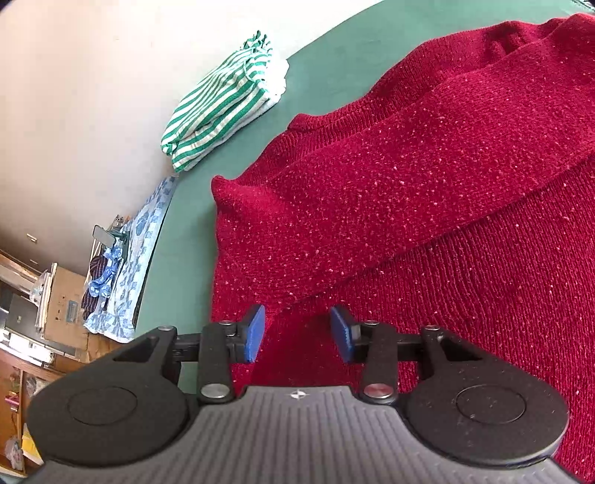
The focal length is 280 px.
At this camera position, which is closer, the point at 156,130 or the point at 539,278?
the point at 539,278

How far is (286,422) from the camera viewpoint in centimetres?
4.7

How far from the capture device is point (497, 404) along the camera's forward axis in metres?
0.044

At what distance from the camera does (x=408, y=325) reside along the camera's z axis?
0.146 metres

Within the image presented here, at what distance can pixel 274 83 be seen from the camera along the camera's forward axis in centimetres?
38.0

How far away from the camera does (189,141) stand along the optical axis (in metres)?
0.441

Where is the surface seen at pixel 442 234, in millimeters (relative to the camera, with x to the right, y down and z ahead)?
(82, -9, 148)

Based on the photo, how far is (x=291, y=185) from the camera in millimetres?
234

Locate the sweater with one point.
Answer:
[427, 208]

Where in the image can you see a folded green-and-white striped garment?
(223, 100)

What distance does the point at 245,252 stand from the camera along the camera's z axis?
0.741 feet

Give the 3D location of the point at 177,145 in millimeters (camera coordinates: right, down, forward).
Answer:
(-232, -193, 454)

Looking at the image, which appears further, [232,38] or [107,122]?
[107,122]

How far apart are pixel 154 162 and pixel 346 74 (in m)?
0.628

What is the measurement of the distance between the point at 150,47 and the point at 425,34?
52.7 centimetres

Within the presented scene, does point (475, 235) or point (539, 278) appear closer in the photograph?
point (539, 278)

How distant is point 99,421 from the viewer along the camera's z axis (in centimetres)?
3.7

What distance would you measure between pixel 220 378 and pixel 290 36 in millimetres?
568

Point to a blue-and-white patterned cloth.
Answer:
[138,261]

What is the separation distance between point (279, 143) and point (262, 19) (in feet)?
1.078
